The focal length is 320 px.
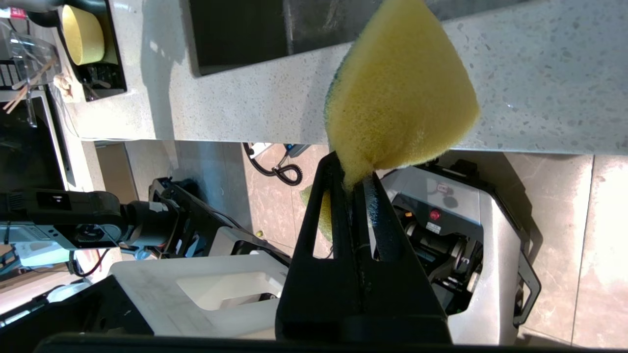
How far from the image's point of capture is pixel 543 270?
3.439 feet

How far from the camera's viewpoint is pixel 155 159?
304.8cm

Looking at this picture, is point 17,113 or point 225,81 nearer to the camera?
point 225,81

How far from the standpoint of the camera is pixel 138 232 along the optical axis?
0.594 metres

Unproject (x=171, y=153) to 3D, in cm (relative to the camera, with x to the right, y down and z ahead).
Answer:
(-127.0, -23.3, 277.9)

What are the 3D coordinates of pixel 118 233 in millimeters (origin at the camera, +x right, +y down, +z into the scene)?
(-354, 97, 563)

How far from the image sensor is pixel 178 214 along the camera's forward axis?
65.1cm

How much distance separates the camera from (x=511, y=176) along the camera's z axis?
1.061 metres

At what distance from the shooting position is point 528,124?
0.701 ft

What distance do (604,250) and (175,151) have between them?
277.5cm

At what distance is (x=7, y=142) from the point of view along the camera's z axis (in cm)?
118.4

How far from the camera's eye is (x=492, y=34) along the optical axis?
219 mm

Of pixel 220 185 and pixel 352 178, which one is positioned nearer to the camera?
pixel 352 178

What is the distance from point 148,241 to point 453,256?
2.936 feet

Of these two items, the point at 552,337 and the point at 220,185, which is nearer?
the point at 552,337

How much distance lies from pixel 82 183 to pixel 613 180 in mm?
1794

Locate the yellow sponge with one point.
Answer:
(398, 88)

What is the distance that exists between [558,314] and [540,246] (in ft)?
0.770
